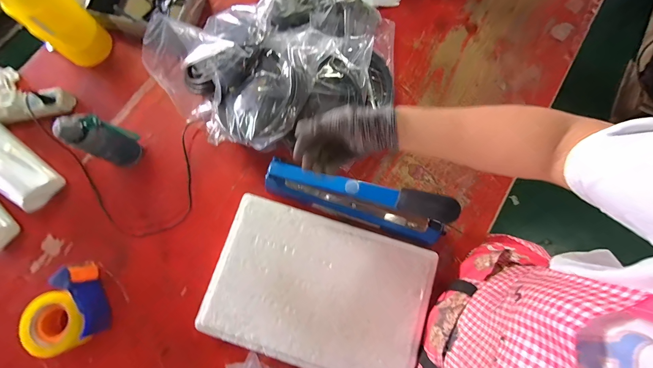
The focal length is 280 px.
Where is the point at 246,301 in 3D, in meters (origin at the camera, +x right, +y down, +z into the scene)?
(-0.156, 0.228, 0.548)

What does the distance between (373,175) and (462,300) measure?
1.032ft

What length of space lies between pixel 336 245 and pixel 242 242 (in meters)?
0.193

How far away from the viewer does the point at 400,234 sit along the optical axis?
0.603 meters

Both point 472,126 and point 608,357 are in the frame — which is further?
point 472,126

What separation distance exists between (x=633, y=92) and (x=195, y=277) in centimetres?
188.3

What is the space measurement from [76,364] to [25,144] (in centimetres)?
49.7

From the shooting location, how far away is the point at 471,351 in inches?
14.33

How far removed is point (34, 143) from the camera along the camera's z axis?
64.6 centimetres

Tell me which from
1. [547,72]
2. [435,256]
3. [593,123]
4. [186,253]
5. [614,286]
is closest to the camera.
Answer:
[614,286]

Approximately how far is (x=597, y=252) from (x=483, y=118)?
26.1 centimetres

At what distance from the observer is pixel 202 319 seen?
0.538m

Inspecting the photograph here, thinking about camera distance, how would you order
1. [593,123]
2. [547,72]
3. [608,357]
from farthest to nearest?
[547,72] → [593,123] → [608,357]

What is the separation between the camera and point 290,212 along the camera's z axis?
0.588m

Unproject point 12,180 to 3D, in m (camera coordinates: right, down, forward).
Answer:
(-0.680, -0.008, 0.608)

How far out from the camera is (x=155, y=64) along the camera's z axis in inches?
21.98

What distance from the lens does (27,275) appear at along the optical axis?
1.995 feet

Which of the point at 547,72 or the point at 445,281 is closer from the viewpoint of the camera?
the point at 445,281

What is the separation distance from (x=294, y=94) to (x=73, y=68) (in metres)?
0.614

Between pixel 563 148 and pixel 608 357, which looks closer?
pixel 608 357

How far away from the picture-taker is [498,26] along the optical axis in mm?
729

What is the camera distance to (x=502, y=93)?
0.704 meters

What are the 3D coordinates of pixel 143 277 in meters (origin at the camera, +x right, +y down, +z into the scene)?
(-0.397, 0.203, 0.611)
